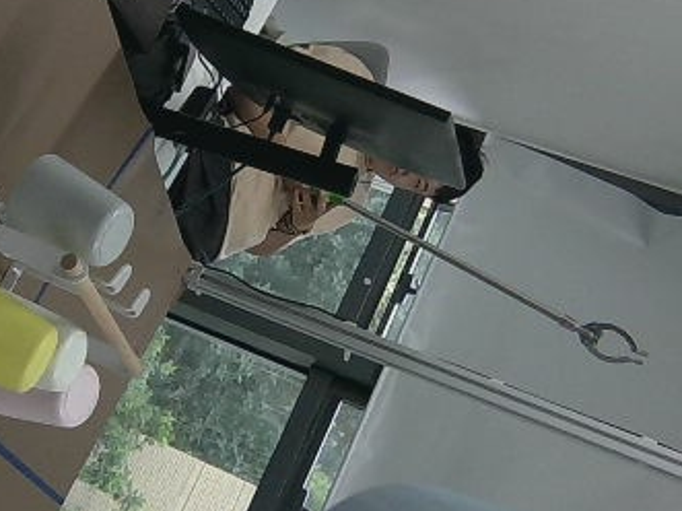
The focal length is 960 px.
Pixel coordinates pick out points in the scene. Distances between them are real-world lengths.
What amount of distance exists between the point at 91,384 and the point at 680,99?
2187mm

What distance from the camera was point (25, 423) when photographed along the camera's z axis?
109.7 centimetres

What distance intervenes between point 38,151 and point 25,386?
29.5 centimetres

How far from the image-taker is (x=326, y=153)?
4.096 feet

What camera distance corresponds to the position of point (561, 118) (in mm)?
2890

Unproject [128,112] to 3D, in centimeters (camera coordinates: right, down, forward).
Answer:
(-24.0, -16.3, 106.5)

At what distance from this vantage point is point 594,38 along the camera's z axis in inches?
100.78

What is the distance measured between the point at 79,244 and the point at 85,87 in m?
0.279

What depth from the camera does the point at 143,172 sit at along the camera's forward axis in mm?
1157

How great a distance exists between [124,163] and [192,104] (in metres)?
0.401

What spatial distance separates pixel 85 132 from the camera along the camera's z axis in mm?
986

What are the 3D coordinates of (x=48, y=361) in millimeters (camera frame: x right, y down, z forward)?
(-224, 82, 717)

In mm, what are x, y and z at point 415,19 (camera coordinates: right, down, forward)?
(207, -667, 2741)

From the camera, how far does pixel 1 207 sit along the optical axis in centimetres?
84.8

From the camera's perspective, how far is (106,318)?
2.506 feet

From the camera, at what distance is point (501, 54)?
8.988 feet
